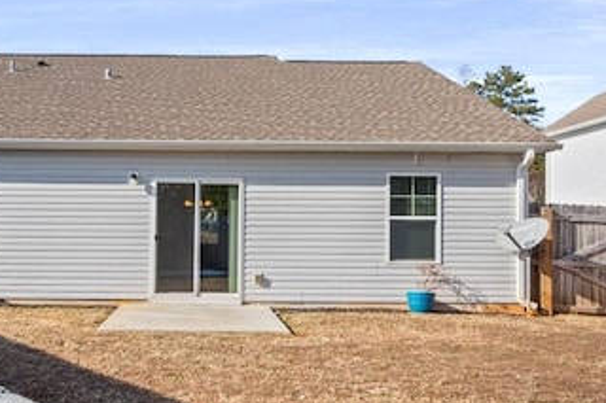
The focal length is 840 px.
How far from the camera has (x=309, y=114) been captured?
555 inches

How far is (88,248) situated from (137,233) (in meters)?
0.81

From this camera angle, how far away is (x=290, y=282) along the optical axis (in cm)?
1330

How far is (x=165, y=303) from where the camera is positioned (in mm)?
12924

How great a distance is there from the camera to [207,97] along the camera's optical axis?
14685 mm

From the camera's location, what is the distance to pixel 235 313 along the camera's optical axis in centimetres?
1222

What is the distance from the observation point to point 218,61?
17.0 meters

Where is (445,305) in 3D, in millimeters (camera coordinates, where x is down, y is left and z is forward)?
(1588, -2166, 13579)

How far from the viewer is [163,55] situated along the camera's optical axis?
56.3 ft

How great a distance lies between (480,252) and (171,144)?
5.08m

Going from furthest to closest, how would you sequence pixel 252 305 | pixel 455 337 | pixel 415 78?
pixel 415 78 → pixel 252 305 → pixel 455 337

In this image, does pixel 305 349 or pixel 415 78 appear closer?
pixel 305 349

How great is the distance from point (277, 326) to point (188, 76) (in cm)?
653

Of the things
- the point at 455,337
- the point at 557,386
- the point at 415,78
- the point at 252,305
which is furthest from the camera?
the point at 415,78

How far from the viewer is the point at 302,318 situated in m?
12.1

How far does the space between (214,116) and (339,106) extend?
2224 mm

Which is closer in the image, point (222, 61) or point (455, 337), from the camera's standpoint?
point (455, 337)

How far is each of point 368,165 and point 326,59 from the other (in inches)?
186

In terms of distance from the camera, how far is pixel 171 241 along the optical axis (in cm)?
1320

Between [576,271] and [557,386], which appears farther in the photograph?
[576,271]

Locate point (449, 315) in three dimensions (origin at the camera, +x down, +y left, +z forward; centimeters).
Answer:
(169, -217, 1325)

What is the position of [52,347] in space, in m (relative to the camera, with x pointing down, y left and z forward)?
(1.61, 2.74, 9.05)

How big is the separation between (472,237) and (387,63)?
17.0 feet
